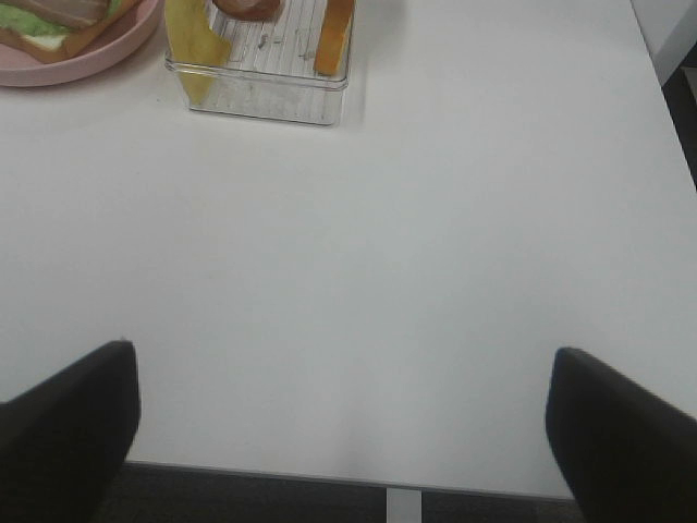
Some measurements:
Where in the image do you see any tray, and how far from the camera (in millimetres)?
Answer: (261,92), 401 millimetres
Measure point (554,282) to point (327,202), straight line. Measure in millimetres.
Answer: About 167 millimetres.
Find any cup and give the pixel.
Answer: This photo doesn't show any cup.
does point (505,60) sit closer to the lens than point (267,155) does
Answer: No.
